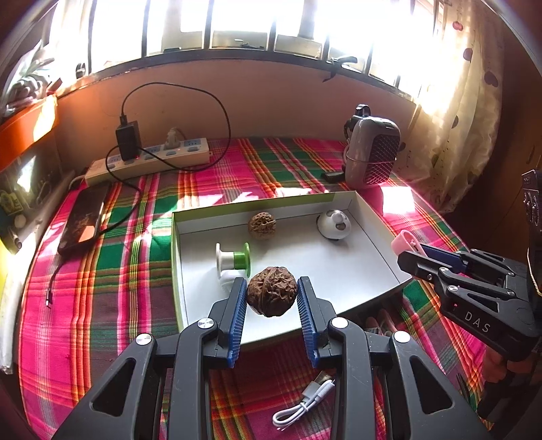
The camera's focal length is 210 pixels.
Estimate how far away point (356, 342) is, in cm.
6.5
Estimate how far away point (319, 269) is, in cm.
21.8
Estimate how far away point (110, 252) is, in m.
0.196
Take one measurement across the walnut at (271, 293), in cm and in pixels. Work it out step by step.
True size ≈ 2.8 cm
Opposite edges: (271, 266), (271, 316)
Apparent size = 316 - 266 = 50 px
